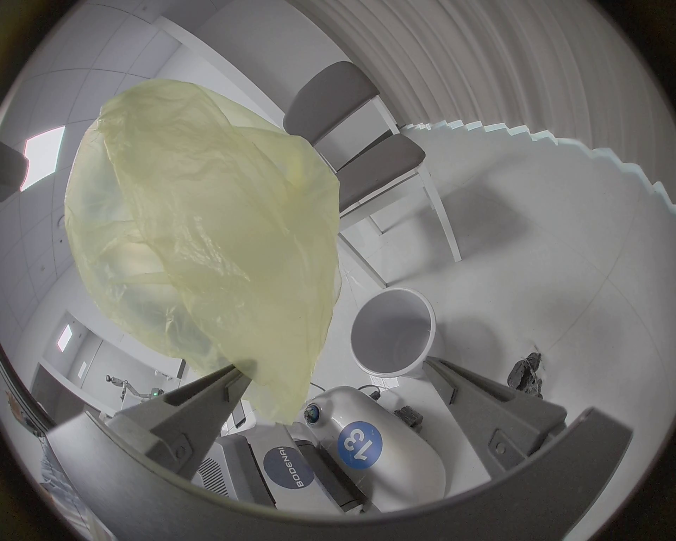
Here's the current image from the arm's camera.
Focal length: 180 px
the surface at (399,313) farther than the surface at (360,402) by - 18.7 cm.
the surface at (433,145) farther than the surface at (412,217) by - 29.5 cm.
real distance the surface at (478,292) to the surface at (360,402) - 49.6 cm.
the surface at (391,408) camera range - 48.6 cm.
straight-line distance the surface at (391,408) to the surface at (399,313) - 31.3 cm.
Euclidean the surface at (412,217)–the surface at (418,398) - 84.7 cm.
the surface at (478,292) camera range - 51.1 cm.
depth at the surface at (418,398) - 45.6 cm.
